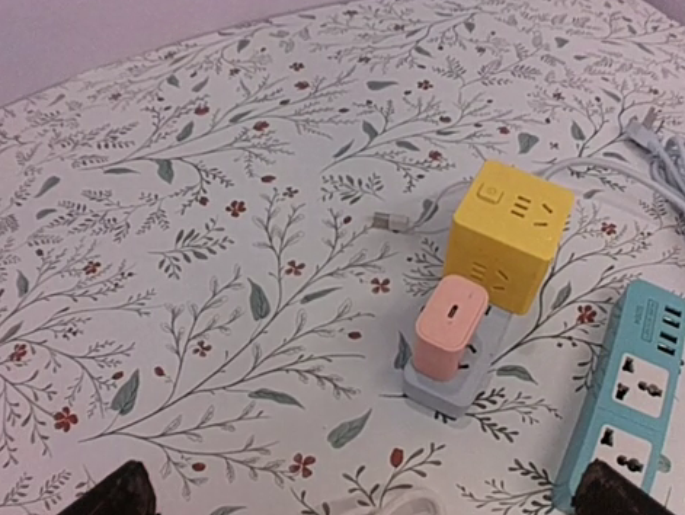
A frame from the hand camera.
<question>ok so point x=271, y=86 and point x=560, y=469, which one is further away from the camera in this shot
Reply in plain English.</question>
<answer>Seen from the camera, of point x=271, y=86 and point x=560, y=469 the further one is point x=271, y=86.</answer>
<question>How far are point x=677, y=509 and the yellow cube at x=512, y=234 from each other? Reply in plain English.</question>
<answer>A straight line from point x=677, y=509 to the yellow cube at x=512, y=234 would be 0.202 meters long.</answer>
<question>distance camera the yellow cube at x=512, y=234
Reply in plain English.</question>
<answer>Seen from the camera, the yellow cube at x=512, y=234 lies at a depth of 0.253 meters.</answer>
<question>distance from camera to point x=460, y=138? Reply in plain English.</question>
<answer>Point x=460, y=138 sits 0.431 meters from the camera.</answer>
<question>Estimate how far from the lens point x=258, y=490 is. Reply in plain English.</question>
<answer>The depth of point x=258, y=490 is 0.261 meters.</answer>
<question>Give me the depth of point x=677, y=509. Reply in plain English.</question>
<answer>Relative to the camera, point x=677, y=509 sits at a depth of 0.228 meters.</answer>
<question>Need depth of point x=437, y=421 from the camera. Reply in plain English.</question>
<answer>The camera is separated from point x=437, y=421 by 0.282 meters.</answer>
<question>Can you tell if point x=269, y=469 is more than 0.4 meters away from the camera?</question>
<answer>No</answer>
